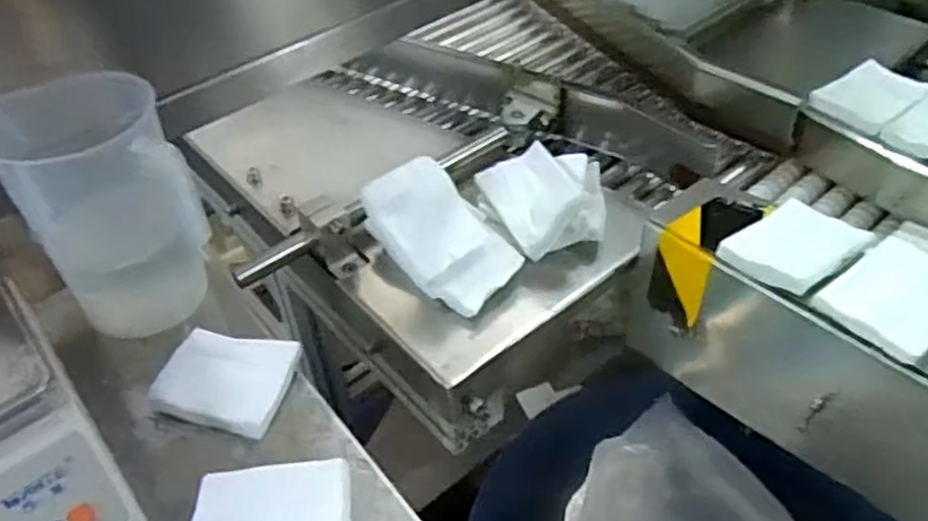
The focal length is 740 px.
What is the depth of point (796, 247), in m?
0.54
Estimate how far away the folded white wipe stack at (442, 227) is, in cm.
59.6
